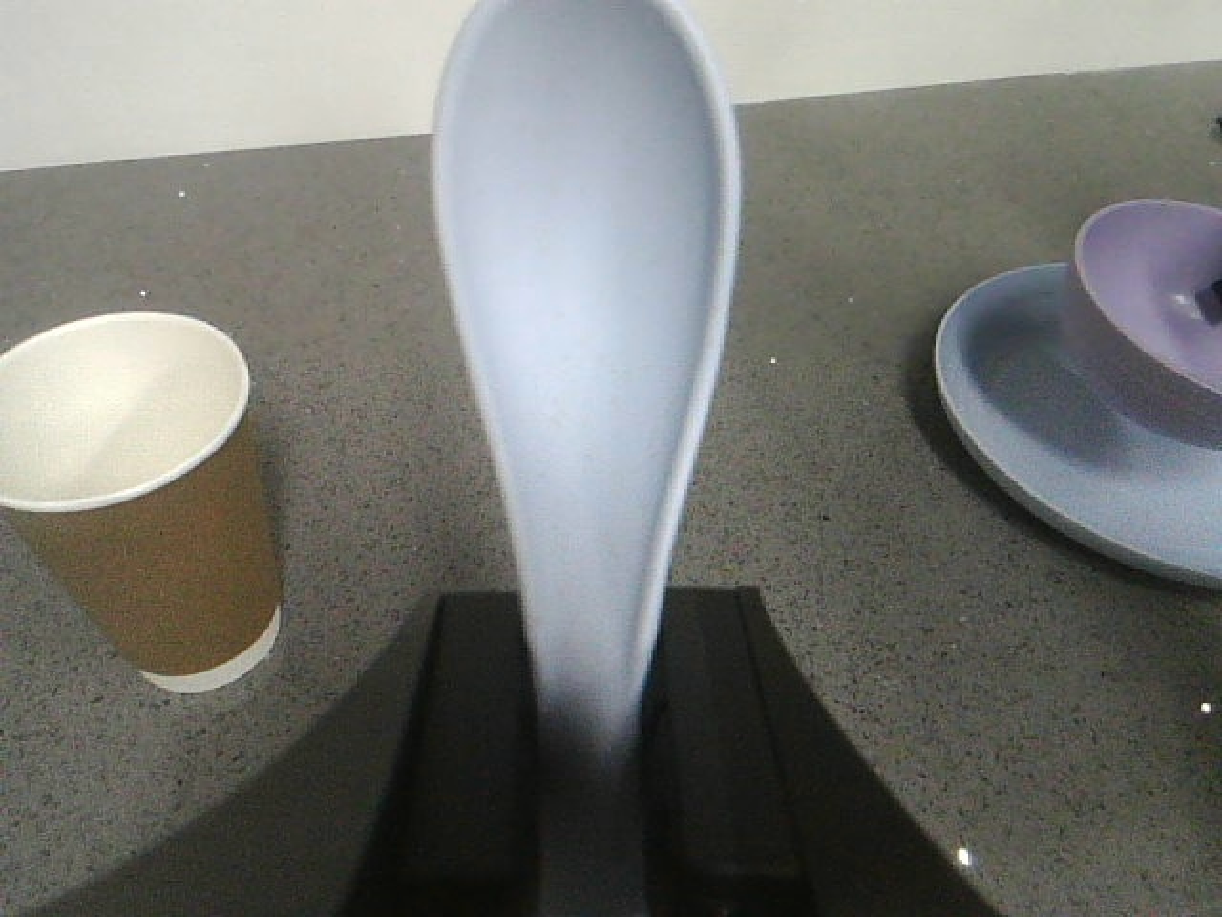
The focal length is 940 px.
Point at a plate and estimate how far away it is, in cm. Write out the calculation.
Location: (1135, 491)
Opposite edges: (965, 296), (1206, 585)
Apparent size = sqrt((1206 - 965)^2 + (585 - 296)^2) = 376 px
Real size: about 18.8 cm
Depth = focal length * real size / apparent size = 940 * 18.8 / 376 = 47.0 cm
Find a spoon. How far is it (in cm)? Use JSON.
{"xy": [587, 142], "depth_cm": 11.8}
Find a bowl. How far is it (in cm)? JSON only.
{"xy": [1142, 304], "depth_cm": 49.1}
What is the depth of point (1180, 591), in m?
0.42
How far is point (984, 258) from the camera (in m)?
0.60
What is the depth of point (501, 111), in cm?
11.8
